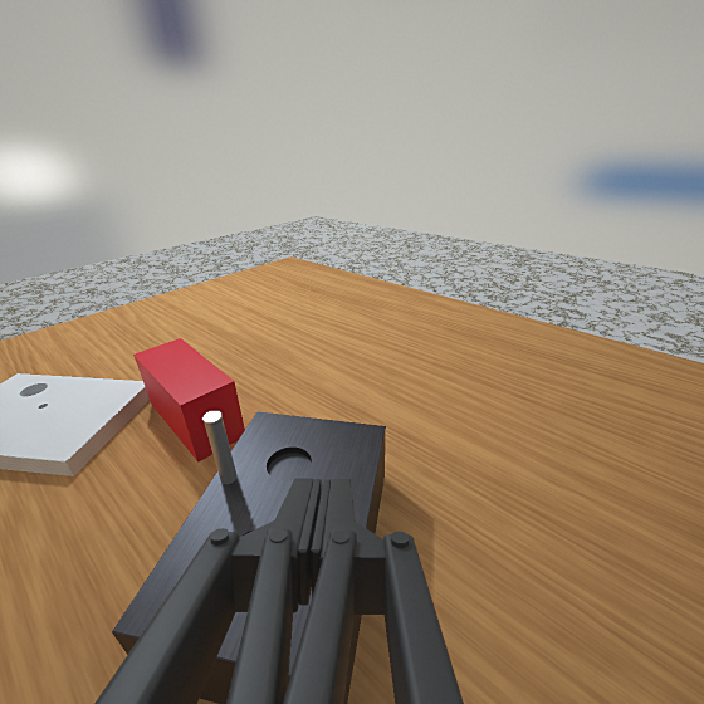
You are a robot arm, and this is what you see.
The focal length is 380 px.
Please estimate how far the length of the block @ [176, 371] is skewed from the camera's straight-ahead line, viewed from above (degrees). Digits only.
43
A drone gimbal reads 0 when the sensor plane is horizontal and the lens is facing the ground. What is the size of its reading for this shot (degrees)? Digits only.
60
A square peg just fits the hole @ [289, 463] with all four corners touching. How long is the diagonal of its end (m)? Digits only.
0.031
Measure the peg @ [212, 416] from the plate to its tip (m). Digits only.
0.051
